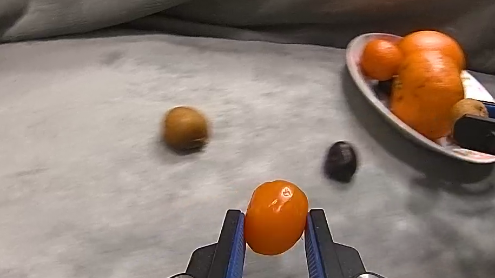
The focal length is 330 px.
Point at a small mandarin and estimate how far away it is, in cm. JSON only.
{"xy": [276, 217], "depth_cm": 11.2}
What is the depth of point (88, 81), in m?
0.221
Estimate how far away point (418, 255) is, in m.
0.186
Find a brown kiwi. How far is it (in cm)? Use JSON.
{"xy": [185, 128], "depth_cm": 19.1}
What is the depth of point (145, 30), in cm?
28.4
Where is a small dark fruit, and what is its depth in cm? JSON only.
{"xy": [341, 160], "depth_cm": 21.0}
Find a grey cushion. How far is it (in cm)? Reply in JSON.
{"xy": [12, 207], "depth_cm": 14.0}
